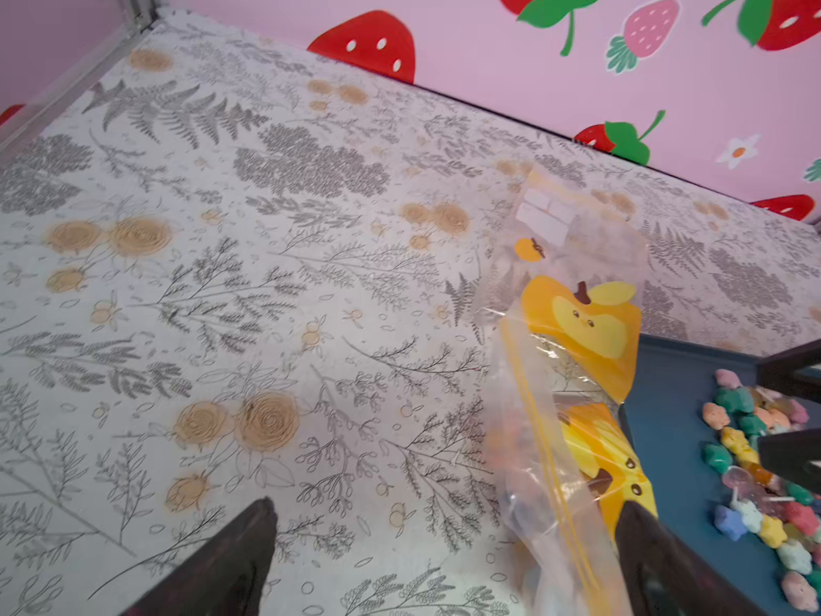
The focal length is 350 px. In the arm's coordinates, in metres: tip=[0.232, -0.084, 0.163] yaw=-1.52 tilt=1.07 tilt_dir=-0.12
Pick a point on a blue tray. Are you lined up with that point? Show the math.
Blue tray: at (664, 426)
Spot straight below the gripper: (377, 540)
Error right in the image ≈ 0.248 m
Error up in the image ≈ 0.084 m
Image right, in the arm's axes = (cos(yaw), sin(yaw)) = (cos(-1.52), sin(-1.52)) = (0.051, -0.999)
Image up, in the arm's axes = (-sin(yaw), cos(yaw)) = (0.999, 0.051)
Move = error right * image right + error up * image up = 0.248 * (0.051, -0.999) + 0.084 * (0.999, 0.051) = (0.097, -0.243) m
Goal = tip + move = (0.232, -0.084) + (0.097, -0.243) = (0.329, -0.327) m
Distance to move = sqrt(0.097^2 + (-0.243)^2) = 0.262 m
Lined up (within 0.02 m)? 0.262 >= 0.02, so no
